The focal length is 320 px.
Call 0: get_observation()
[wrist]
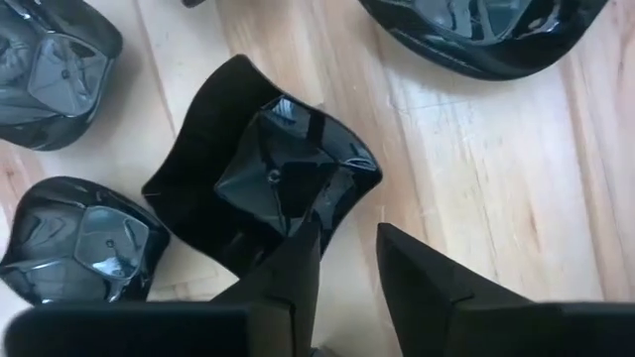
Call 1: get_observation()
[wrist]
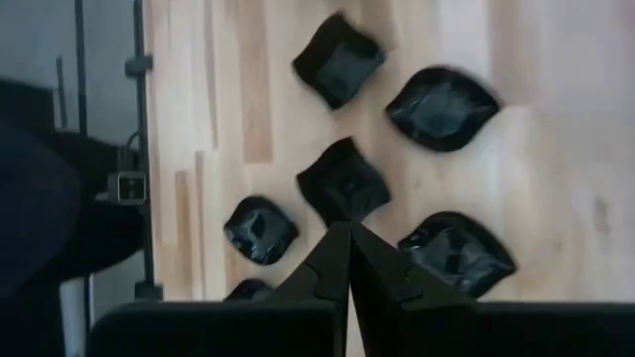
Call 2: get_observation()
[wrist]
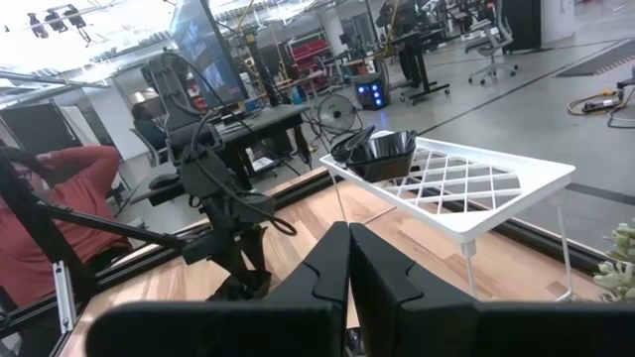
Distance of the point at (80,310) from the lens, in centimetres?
About 65.8cm.
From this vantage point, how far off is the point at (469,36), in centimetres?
About 502.7cm.
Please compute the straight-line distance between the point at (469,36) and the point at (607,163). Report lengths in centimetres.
About 366.9cm.
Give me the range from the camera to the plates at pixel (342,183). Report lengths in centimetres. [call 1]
About 35.9cm.
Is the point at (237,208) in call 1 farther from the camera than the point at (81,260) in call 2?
No.
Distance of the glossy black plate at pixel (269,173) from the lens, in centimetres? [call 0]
About 14.8cm.
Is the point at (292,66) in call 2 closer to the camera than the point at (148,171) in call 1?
No.
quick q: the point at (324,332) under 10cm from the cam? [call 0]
No.
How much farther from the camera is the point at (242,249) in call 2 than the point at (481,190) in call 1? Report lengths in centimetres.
18.5cm.
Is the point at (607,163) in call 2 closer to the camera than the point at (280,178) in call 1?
No.
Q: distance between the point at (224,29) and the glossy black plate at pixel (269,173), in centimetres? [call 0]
About 9.0cm.
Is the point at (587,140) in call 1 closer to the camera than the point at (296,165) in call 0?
No.
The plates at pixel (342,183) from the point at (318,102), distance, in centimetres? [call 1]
About 11.7cm.
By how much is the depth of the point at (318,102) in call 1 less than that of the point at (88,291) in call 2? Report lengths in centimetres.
28.4cm.
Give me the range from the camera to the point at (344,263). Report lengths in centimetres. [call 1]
About 7.6cm.
